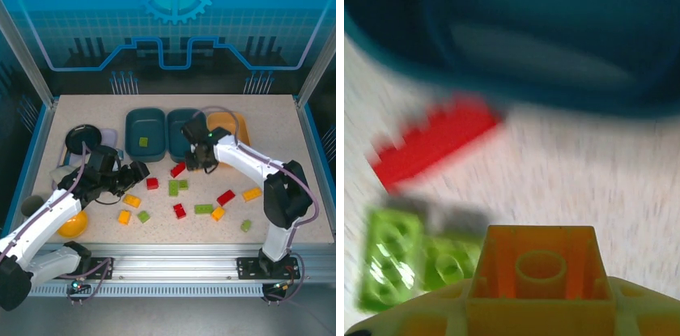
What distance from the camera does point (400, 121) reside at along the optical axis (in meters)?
0.19

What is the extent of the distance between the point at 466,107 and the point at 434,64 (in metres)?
0.02

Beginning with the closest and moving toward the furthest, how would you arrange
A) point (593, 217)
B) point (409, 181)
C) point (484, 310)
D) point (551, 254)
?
point (484, 310) < point (551, 254) < point (409, 181) < point (593, 217)

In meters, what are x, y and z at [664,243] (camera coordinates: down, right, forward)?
(0.044, 0.089, 0.176)

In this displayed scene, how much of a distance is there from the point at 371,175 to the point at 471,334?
6.00 inches

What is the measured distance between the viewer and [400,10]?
0.15 meters

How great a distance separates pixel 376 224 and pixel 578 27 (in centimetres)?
15.5

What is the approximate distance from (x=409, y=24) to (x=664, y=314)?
157 mm

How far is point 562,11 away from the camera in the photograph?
166 millimetres

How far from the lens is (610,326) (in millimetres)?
62

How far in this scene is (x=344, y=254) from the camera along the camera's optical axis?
0.20m

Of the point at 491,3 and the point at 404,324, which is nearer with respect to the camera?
the point at 404,324

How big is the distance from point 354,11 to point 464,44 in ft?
0.21

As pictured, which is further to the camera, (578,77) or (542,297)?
(578,77)

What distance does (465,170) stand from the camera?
185 mm

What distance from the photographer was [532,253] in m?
0.09

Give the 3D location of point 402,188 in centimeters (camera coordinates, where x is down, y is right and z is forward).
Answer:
(1.2, -6.4, 19.1)

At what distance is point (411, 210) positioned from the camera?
7.56 inches

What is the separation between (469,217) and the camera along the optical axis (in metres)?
0.19

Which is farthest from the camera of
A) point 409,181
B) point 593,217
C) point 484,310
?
point 593,217

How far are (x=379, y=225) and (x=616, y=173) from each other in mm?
138

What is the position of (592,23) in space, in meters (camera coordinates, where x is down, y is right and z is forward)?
(-0.075, 0.042, 0.165)

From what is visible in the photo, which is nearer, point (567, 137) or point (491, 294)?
point (491, 294)
